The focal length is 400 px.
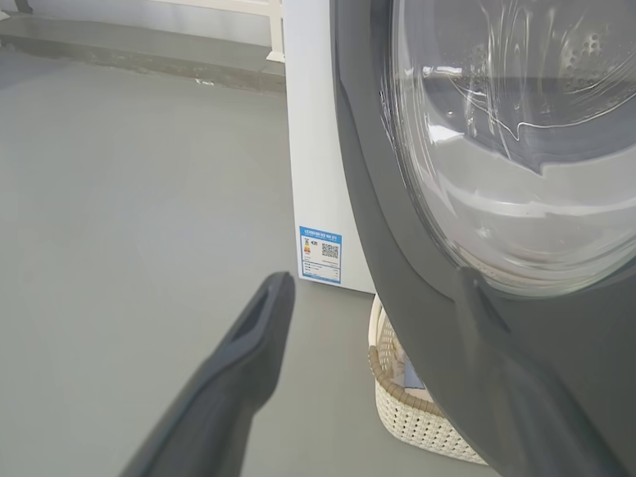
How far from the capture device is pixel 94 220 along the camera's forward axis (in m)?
0.827

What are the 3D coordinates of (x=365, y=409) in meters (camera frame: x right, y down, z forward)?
(0.062, 0.221, 0.537)

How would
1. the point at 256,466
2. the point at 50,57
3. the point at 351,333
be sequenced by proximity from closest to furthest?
the point at 256,466 < the point at 351,333 < the point at 50,57

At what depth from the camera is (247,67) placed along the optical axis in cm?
125.3

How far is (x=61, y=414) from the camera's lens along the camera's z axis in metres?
0.549

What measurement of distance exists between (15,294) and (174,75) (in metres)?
0.900

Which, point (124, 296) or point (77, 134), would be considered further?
point (77, 134)

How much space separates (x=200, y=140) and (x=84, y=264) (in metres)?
0.447

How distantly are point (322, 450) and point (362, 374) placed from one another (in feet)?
0.355

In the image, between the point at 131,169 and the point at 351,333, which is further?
the point at 131,169

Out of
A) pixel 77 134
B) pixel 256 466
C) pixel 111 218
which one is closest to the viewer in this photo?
pixel 256 466

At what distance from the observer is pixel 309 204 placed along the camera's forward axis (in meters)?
0.577

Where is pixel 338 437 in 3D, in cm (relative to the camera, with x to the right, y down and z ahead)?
(2.5, 24.3, 51.4)

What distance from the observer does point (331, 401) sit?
0.547 metres

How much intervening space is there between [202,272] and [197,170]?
0.328 metres

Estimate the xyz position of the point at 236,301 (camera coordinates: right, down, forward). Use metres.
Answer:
(-0.126, 0.098, 0.674)

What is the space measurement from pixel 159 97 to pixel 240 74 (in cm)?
24.6

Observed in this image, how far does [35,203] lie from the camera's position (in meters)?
0.867

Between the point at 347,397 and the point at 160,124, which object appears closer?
the point at 347,397

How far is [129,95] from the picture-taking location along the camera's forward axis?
127.4 cm

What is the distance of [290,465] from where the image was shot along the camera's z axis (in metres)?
0.493

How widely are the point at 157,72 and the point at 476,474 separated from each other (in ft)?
4.557

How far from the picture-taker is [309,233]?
614mm
